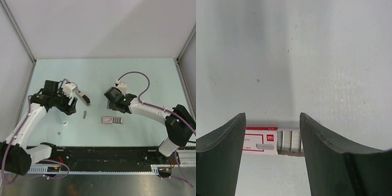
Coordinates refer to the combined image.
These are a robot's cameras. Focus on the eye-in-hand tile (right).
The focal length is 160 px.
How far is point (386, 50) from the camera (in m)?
0.184
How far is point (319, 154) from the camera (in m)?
0.088
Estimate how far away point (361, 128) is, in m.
0.208
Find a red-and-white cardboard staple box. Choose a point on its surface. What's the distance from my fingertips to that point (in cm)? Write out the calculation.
Where the fingertips would meet: pixel (272, 117), depth: about 14.9 cm
Red-and-white cardboard staple box: pixel (260, 145), depth: about 22.8 cm
Forward = object depth - fingertip depth = 22.8 - 14.9 = 7.9 cm
Right of the fingertips: about -1.7 cm
Down from the fingertips: about 4.9 cm
Straight-line distance = sqrt(forward^2 + right^2 + down^2) = sqrt(7.9^2 + (-1.7)^2 + 4.9^2) = 9.5 cm
